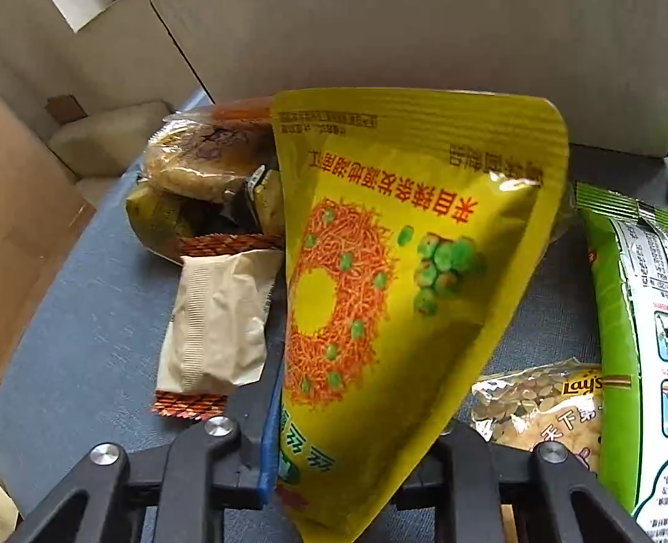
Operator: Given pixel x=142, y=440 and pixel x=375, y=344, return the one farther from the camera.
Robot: pixel x=142, y=440
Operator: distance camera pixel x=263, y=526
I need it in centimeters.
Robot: 11.6
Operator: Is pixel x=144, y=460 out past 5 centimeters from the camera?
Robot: yes
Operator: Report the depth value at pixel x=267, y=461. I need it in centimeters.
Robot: 7.3
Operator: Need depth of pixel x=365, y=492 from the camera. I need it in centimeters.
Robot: 7.4
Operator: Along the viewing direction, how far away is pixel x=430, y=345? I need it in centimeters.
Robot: 6.2
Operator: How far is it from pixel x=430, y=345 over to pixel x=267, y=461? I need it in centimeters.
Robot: 4.3
